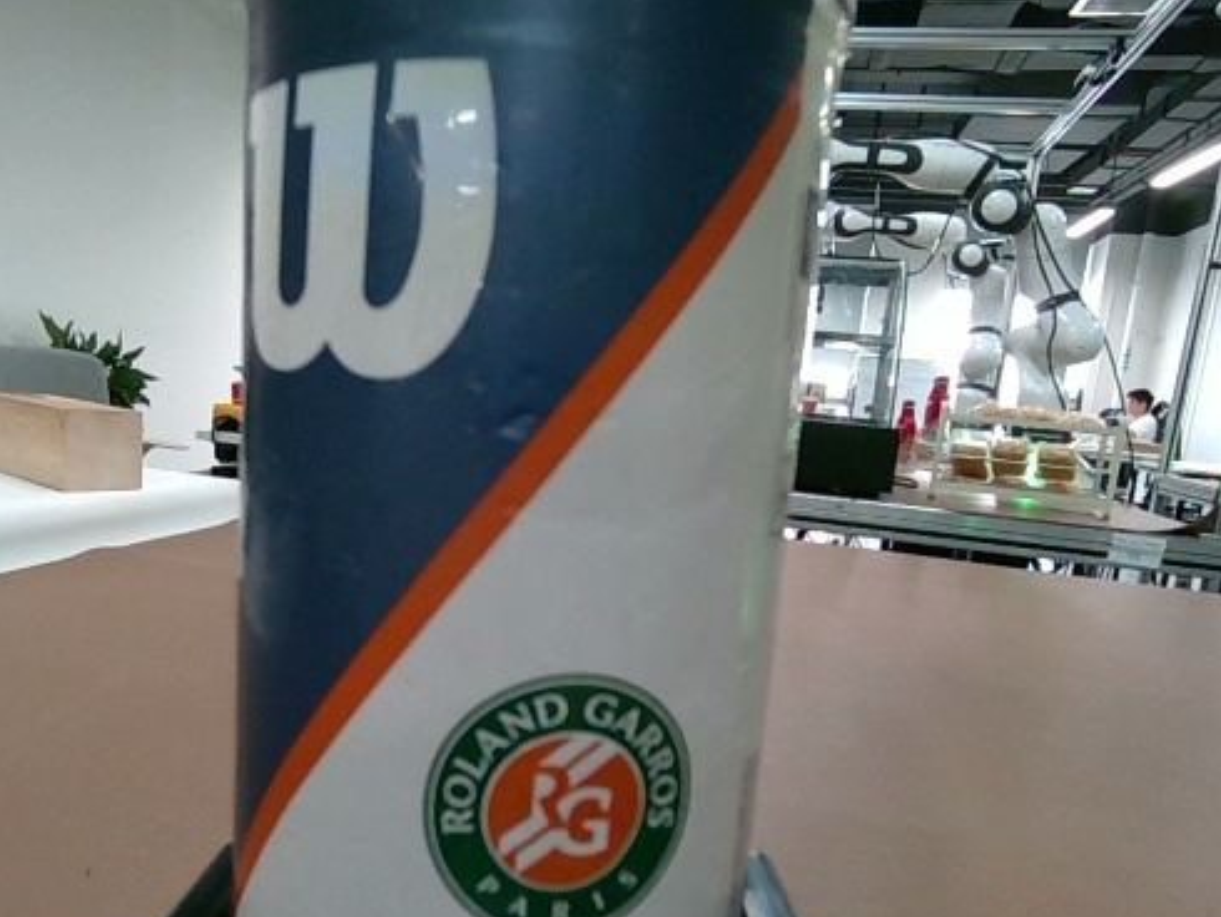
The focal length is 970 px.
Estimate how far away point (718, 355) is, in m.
0.101
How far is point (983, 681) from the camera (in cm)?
60.1
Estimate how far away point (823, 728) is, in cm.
48.9
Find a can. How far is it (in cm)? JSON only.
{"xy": [534, 185], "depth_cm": 9.2}
